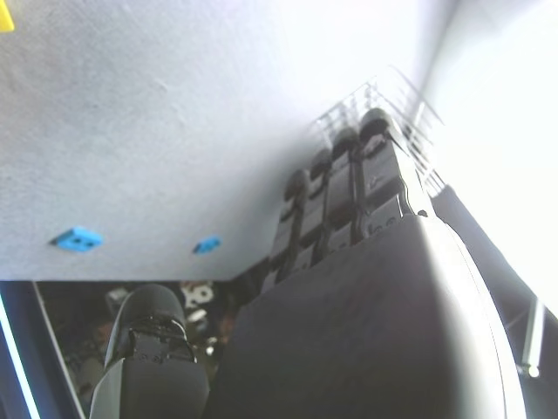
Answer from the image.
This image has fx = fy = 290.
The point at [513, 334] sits 24 in from the camera.
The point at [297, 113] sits 14 in from the camera.
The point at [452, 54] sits 16 in from the camera.
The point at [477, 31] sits 14 in from the camera.
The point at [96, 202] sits 11 in from the camera.
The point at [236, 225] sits 22 in from the camera.
